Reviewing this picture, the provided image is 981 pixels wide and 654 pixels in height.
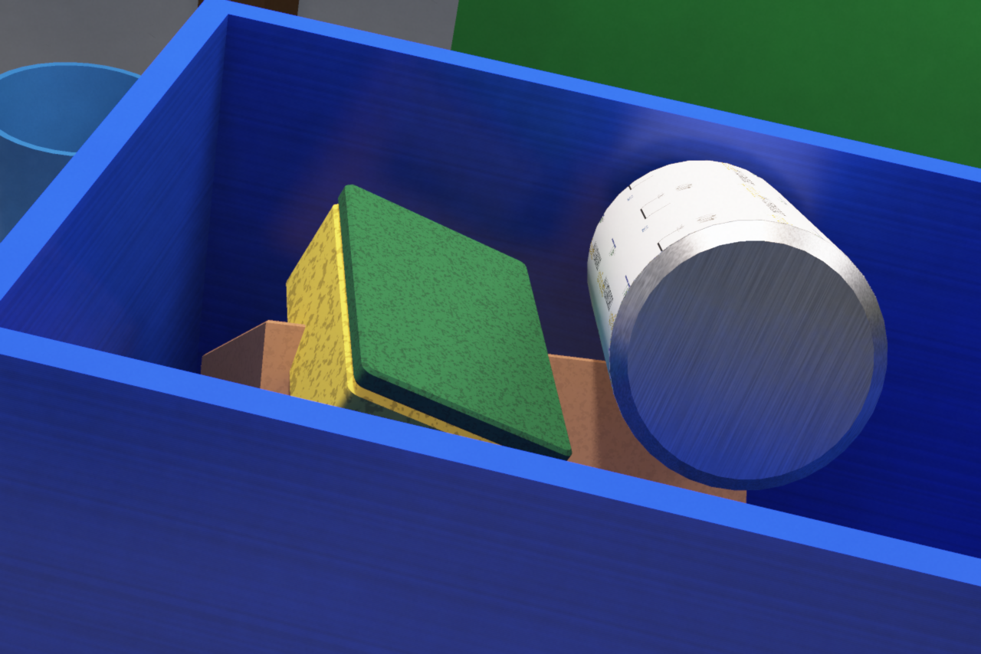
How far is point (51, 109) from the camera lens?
78.9 centimetres

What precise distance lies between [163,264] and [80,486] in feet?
0.487

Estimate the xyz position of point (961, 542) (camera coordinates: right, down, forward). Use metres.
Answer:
(0.155, 0.071, 0.596)

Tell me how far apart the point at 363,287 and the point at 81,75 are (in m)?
0.370

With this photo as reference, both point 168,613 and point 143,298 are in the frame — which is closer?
point 168,613

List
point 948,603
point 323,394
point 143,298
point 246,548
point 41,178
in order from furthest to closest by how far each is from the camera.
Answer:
point 41,178
point 143,298
point 323,394
point 246,548
point 948,603

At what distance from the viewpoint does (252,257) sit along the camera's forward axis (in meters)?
0.585

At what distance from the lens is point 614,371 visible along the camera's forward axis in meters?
0.428

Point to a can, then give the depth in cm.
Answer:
[732, 328], 42.3 cm

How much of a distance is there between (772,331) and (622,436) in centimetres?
10.1

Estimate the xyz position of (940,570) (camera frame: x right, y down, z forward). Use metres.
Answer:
(0.093, 0.050, 0.371)

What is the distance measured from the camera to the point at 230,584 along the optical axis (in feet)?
1.325

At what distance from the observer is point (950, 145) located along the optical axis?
38.50 inches

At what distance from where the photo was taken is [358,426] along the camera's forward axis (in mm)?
380

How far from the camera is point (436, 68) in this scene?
0.540 metres

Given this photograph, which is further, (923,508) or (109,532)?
(923,508)

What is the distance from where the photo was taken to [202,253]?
1.909 feet

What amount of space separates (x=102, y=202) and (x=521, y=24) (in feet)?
2.286
